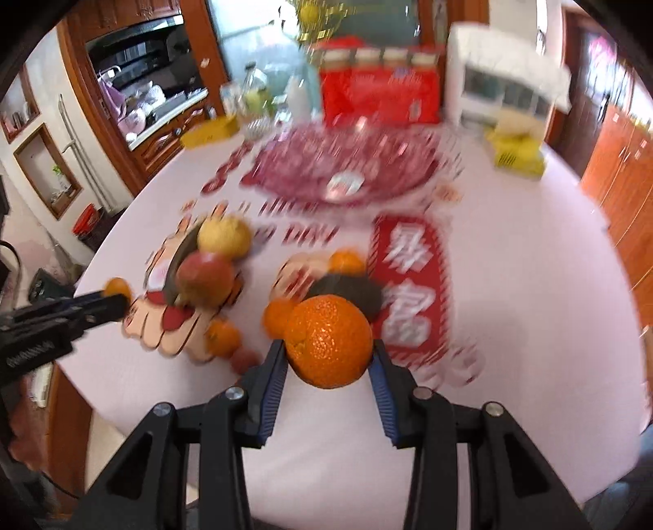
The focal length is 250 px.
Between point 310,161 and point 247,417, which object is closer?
point 247,417

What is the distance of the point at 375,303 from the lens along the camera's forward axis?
0.757ft

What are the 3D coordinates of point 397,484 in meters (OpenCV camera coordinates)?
(0.062, 0.182, 0.161)

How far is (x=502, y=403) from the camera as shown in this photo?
0.597 ft

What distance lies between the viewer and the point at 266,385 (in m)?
0.08

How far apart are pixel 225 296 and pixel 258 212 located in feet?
0.54

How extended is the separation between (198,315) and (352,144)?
386mm

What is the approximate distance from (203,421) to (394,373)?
0.07 metres

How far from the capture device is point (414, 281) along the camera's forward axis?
0.27 m

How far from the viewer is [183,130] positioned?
130.2 cm

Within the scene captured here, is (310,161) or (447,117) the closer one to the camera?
(310,161)

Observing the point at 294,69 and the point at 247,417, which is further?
the point at 294,69

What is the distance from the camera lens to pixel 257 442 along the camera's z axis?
0.210ft

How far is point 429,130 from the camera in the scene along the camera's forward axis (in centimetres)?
48.3

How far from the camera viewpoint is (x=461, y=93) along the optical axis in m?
0.36

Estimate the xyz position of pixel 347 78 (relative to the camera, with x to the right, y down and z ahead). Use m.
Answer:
(0.043, -0.438, 0.407)

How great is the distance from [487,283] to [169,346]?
0.40 m
